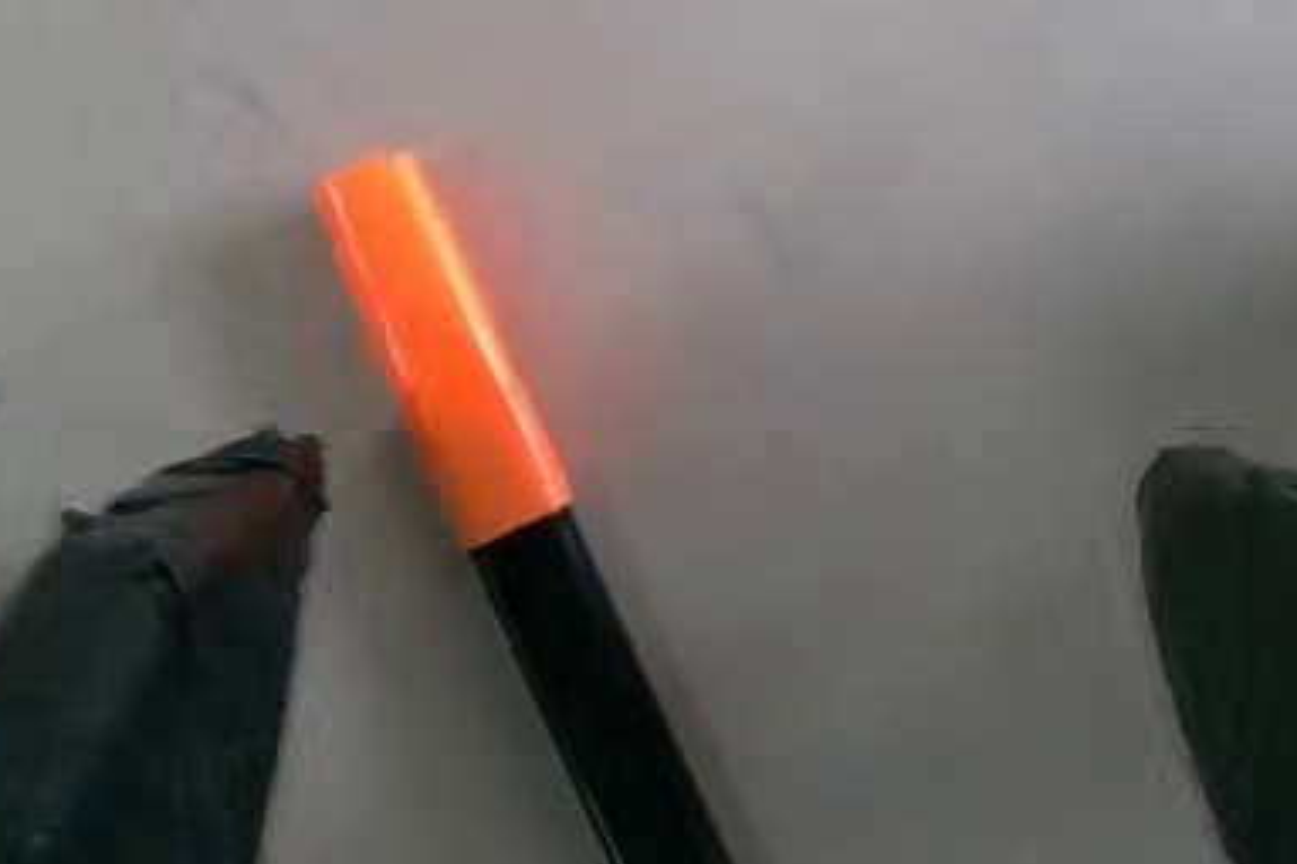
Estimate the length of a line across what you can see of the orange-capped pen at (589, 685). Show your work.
Real size ≈ 1.0 cm
Opposite edges: (537, 708), (642, 662)
Size in pixels = sqrt((642 - 537)^2 + (708 - 662)^2) = 115 px
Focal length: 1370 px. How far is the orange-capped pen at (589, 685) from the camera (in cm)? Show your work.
Distance from the camera = focal length * real size / size in pixels = 1370 * 1.0 / 115 = 11.9 cm
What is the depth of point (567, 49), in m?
0.136
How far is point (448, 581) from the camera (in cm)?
12.9
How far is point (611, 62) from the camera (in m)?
0.136
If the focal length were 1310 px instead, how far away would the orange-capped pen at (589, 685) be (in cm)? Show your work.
Distance from the camera = focal length * real size / size in pixels = 1310 * 1.0 / 115 = 11.4 cm
